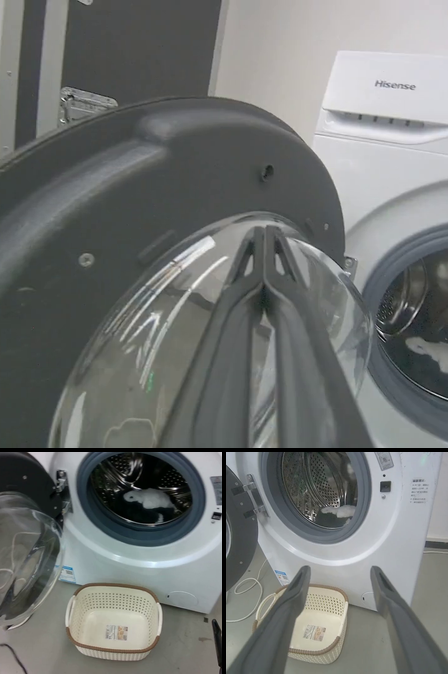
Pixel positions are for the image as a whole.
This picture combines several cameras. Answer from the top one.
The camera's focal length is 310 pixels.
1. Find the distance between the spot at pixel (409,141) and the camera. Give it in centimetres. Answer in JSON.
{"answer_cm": 37.6}
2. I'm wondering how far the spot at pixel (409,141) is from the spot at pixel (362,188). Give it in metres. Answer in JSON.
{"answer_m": 0.088}
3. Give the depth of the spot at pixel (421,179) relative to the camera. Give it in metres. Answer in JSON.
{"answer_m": 0.369}
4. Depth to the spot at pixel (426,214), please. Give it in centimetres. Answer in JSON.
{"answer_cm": 38.3}
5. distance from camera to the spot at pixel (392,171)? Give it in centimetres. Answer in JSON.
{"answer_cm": 38.7}
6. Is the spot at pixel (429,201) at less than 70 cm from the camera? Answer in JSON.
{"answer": true}
